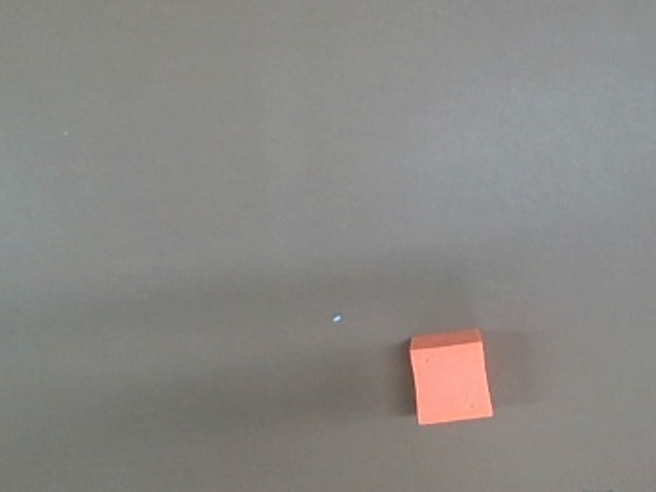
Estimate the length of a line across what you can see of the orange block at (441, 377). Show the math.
Actual span ≈ 5.6 cm
Edge pixels: (415, 381), (484, 372)
Apparent span = √((484 − 415)² + (381 − 372)²) = 70 px
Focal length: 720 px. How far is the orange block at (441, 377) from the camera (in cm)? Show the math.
Depth = focal length × actual span / apparent span = 720 × 5.6 / 70 = 57.6 cm
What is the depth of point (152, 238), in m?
0.630
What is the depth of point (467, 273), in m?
0.627
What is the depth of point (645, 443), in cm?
63.6
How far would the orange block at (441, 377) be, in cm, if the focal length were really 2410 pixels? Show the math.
Depth = focal length × actual span / apparent span = 2410 × 5.6 / 70 = 192.8 cm
